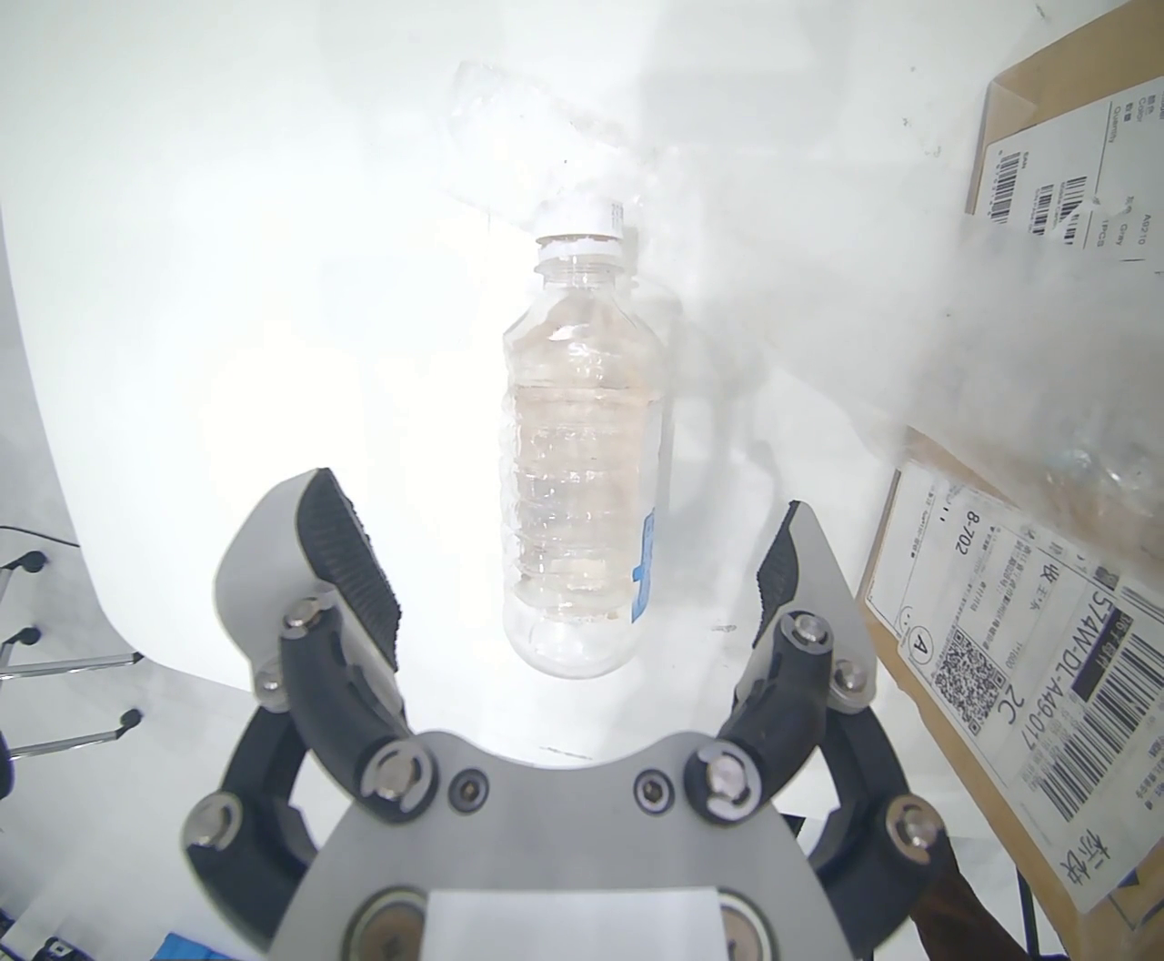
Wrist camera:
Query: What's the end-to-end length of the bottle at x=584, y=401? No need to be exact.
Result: At its longest, the bottle at x=584, y=401 measures roughly 17cm.
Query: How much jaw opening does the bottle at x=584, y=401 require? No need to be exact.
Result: The bottle at x=584, y=401 has a width of 6cm.
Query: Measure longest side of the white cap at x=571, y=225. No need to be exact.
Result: Judging from the image, the white cap at x=571, y=225 is about 3cm long.
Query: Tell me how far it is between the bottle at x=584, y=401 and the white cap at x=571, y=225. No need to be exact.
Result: The distance of the bottle at x=584, y=401 from the white cap at x=571, y=225 is about 5cm.
